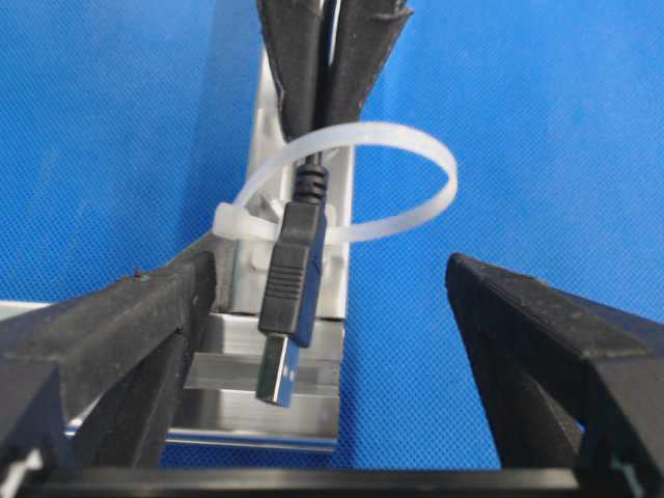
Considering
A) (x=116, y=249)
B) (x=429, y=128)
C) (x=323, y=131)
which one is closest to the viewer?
(x=323, y=131)

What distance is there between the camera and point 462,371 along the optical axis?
0.186 meters

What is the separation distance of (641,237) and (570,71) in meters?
0.065

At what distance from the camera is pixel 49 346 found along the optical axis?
84 mm

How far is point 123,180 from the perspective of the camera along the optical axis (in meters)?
0.206

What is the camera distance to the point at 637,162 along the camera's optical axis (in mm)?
216

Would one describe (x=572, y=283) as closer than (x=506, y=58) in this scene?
Yes

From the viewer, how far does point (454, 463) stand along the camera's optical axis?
0.176 m

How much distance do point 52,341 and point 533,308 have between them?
72 millimetres

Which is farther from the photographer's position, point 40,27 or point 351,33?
point 40,27

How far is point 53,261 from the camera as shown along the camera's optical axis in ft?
0.639

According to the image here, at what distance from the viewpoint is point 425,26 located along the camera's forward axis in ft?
0.774

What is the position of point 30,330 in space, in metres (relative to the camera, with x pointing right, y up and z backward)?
(-0.039, -0.012, -0.089)

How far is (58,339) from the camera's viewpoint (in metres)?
0.086

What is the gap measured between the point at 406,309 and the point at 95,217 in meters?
0.098

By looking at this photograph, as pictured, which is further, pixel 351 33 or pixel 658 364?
pixel 351 33

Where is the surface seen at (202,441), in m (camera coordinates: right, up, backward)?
(-0.027, -0.046, -0.154)

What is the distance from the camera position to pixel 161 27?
230mm

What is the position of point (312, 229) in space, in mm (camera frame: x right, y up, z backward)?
(-2, 3, -129)

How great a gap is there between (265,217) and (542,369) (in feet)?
0.280

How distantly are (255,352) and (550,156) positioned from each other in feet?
0.396

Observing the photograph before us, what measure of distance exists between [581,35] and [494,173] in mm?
69

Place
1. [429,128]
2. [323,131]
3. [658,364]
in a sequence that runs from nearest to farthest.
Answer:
[658,364]
[323,131]
[429,128]
